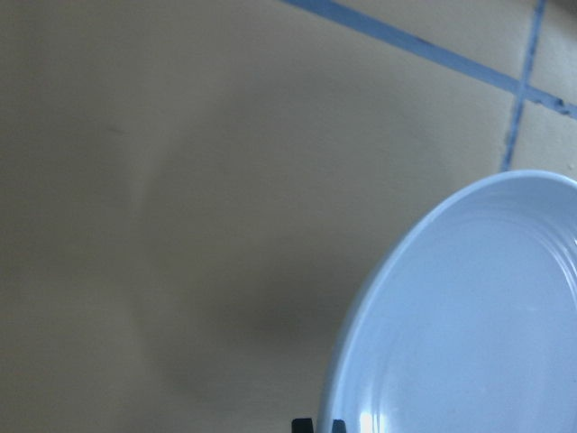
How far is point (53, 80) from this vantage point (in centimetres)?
16.4

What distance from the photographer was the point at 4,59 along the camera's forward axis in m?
0.156

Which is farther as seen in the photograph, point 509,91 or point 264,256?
point 509,91

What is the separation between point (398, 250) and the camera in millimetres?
174

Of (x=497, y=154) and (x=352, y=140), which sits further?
(x=497, y=154)

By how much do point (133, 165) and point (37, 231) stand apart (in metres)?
0.046

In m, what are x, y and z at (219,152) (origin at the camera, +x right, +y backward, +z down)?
(-0.033, -0.199, -0.032)

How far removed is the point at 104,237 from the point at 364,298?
0.372 ft

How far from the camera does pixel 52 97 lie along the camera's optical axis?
0.165 m

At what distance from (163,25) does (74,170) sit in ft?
0.236

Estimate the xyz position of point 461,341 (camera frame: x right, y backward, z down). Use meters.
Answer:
(0.081, -0.198, 0.058)

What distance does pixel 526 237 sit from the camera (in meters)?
0.207

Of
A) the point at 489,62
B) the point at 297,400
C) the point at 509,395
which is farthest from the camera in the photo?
the point at 489,62

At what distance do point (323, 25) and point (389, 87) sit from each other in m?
0.053

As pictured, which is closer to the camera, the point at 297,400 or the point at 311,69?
the point at 311,69

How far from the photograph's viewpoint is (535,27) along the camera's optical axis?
28.7 cm

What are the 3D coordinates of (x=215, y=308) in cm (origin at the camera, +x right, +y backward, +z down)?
(-3.7, -20.9, 4.4)

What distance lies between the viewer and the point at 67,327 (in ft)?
0.588

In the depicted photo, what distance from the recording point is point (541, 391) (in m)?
0.216

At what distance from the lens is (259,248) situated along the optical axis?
0.216m

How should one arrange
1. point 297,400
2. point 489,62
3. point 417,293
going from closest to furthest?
point 417,293 < point 297,400 < point 489,62

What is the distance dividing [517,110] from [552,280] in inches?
5.25

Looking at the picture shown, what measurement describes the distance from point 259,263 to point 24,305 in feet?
0.342
